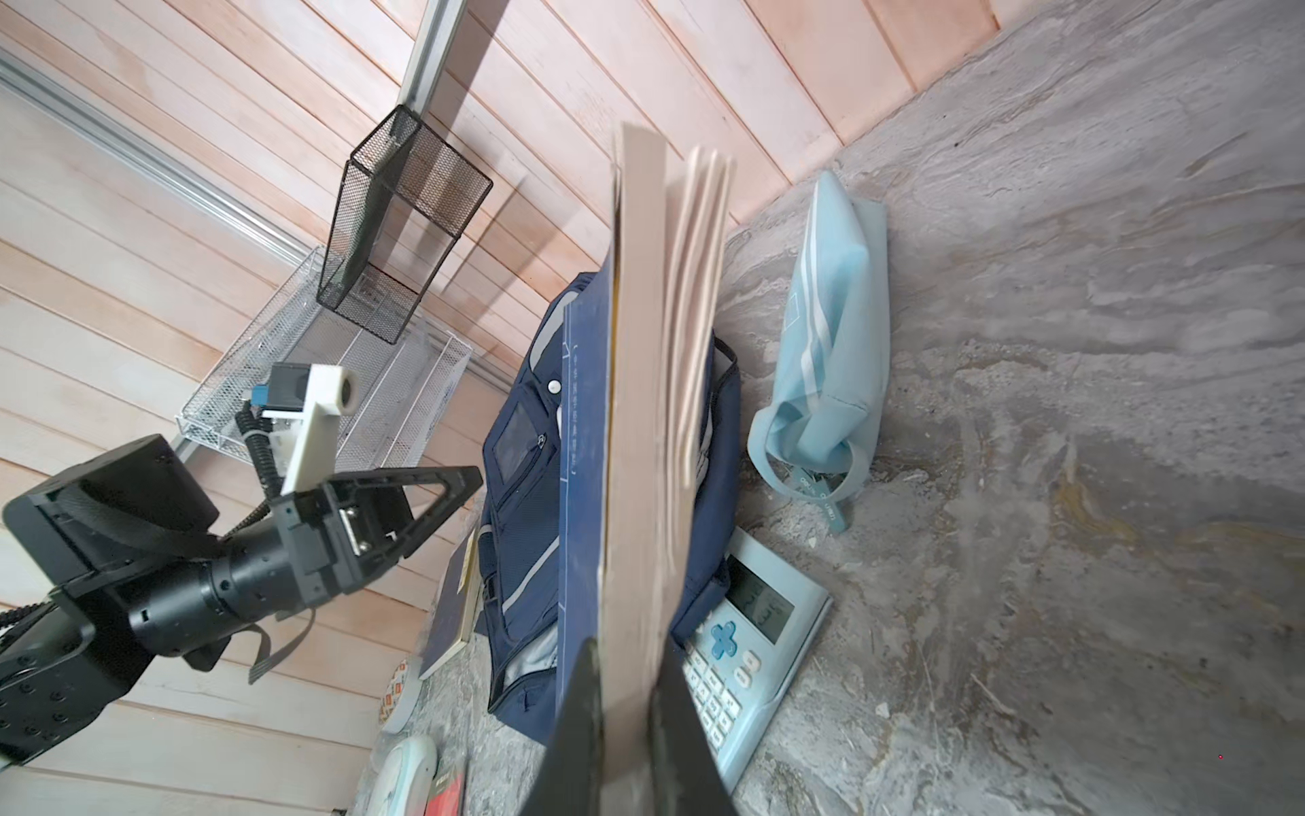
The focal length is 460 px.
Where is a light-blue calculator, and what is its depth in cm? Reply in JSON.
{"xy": [750, 644], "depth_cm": 26.0}
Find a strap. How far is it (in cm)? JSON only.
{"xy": [138, 534], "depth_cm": 25.0}
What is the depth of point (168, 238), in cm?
73.5
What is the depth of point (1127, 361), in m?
0.201
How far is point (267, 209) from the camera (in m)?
0.805
